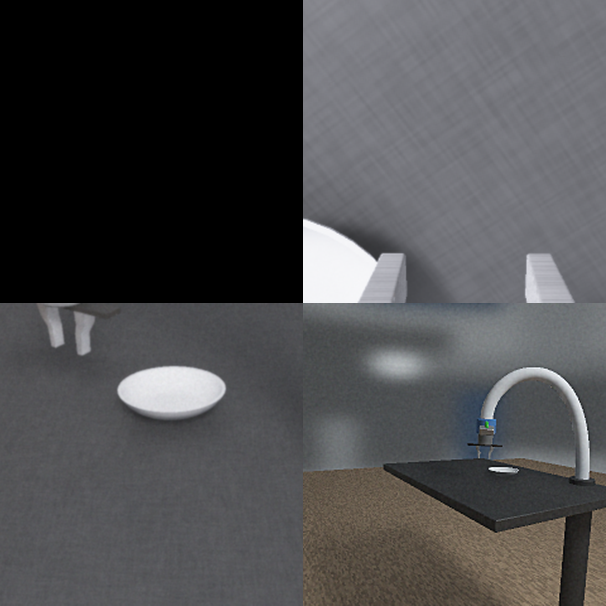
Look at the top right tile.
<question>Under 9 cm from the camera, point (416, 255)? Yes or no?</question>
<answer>no</answer>
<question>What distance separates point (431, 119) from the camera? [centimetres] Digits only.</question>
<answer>18.0</answer>
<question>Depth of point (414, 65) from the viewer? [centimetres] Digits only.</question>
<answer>17.2</answer>
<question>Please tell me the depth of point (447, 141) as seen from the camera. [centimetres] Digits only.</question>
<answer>18.4</answer>
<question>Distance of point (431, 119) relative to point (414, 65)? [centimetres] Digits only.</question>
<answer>2.5</answer>
